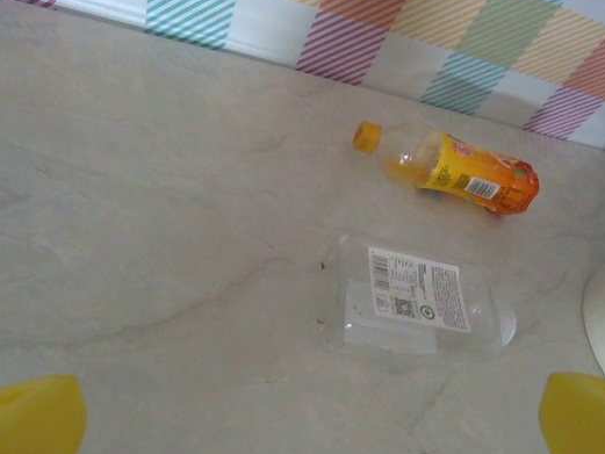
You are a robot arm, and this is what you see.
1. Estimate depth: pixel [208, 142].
43.3 centimetres, roughly.
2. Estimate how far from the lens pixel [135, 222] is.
Around 36.0 centimetres.
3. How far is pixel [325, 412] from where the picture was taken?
Approximately 32.5 centimetres.
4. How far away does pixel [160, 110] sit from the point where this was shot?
Depth: 43.5 centimetres.
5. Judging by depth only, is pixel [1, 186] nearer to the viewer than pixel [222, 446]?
nope
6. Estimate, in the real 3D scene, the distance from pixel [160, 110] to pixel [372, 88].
Best guess: 27.8 centimetres.
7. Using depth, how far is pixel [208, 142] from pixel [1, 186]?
About 17.2 centimetres apart.
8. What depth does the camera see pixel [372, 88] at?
About 58.5 centimetres from the camera.
